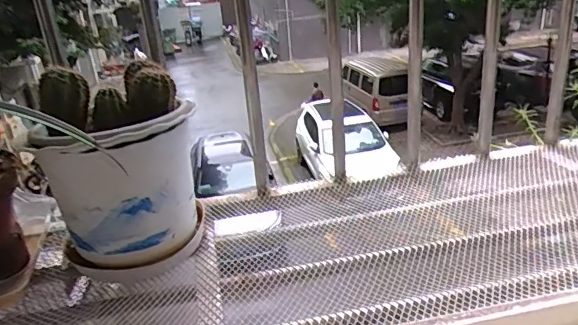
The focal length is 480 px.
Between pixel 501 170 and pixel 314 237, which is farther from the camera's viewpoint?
pixel 501 170

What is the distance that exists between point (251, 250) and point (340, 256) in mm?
111

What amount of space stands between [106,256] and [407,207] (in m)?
0.376

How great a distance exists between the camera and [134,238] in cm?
51.2

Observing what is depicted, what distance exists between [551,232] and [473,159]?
0.208 meters

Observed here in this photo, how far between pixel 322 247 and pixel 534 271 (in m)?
0.228

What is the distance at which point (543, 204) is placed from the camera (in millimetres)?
623

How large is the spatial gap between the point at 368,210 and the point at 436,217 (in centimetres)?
8.8

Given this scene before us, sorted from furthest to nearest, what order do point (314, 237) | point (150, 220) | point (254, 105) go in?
point (254, 105) → point (314, 237) → point (150, 220)

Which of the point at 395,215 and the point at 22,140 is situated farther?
the point at 395,215

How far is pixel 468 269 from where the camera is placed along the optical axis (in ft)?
1.691

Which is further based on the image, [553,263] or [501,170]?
[501,170]

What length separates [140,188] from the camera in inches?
19.75

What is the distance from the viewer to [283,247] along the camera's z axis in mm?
574

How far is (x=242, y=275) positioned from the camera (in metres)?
0.536

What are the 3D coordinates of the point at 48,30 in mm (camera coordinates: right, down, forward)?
(-305, -168, 611)

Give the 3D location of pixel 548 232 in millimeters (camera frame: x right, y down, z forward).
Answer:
(307, 83, 568)

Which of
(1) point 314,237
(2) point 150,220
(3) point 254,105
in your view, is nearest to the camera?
(2) point 150,220

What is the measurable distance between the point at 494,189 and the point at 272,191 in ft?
1.023

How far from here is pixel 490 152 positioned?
0.766 m

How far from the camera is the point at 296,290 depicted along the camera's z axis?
514 millimetres

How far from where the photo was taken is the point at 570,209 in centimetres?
60.7

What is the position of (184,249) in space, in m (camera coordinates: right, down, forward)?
(-0.121, 0.101, 0.557)
